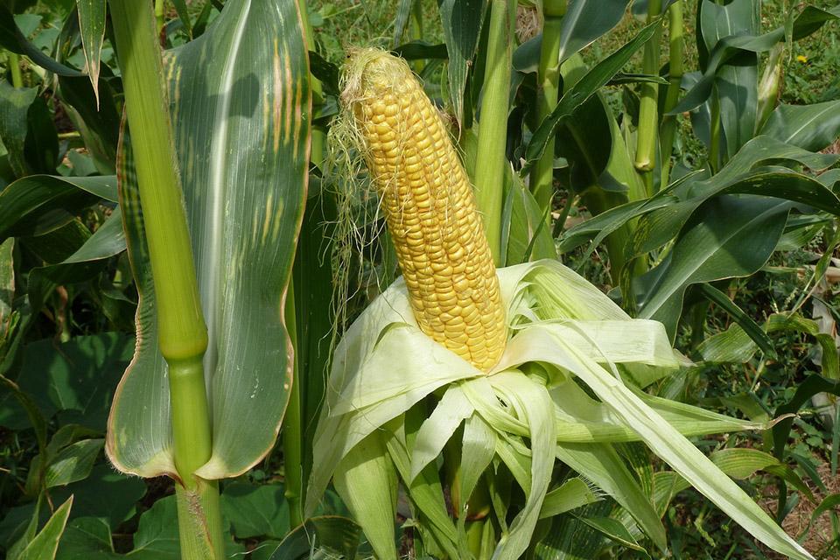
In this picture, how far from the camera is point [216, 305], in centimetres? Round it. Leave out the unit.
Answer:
72
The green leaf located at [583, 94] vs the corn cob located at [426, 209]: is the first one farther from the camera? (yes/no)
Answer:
yes
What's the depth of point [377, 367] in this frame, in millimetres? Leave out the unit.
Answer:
751
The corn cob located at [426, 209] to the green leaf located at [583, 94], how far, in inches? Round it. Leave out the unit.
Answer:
8
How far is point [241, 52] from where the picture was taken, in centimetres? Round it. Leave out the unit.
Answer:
74
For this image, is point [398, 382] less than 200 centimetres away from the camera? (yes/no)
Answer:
yes
